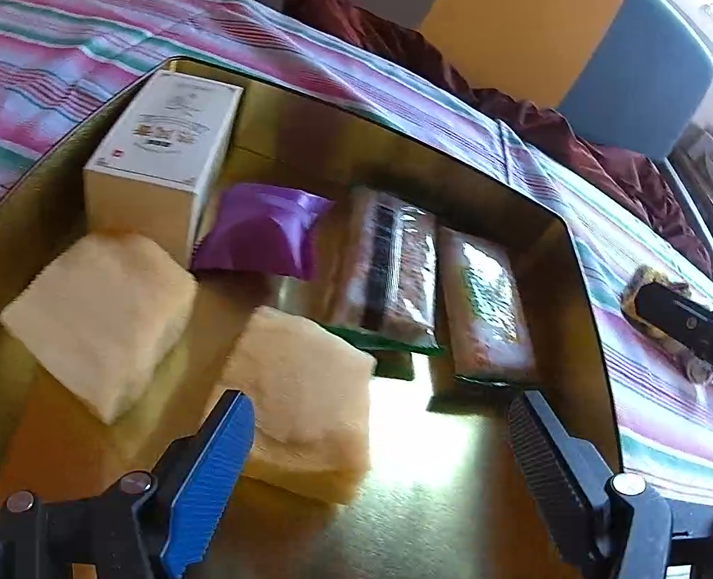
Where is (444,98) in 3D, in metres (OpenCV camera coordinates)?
(0.092, -0.204, 0.423)

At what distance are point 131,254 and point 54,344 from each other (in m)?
0.05

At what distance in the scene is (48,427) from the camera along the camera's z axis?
0.13 metres

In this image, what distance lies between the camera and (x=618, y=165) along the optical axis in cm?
61.4

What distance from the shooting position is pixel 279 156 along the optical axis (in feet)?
0.86

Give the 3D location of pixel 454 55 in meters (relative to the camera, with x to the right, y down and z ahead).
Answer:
(0.210, -0.516, 0.837)

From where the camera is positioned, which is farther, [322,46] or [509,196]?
[322,46]

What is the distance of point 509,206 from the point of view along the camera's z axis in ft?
0.86

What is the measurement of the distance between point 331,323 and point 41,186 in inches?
5.64

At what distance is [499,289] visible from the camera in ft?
0.78

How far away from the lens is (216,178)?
0.23 meters

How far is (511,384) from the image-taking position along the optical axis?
21.3 centimetres

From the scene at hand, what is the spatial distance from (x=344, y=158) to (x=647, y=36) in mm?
993

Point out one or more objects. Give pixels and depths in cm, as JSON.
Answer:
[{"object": "purple packet", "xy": [260, 241], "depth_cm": 19.2}, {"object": "gold tin tray", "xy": [584, 322], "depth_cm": 21.3}, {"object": "white box", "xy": [165, 146], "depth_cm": 16.6}]

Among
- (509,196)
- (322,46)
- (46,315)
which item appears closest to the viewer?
(46,315)

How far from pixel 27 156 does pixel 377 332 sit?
0.739 feet

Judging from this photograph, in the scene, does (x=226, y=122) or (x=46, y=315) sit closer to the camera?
(x=46, y=315)

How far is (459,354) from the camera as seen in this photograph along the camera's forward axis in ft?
0.69
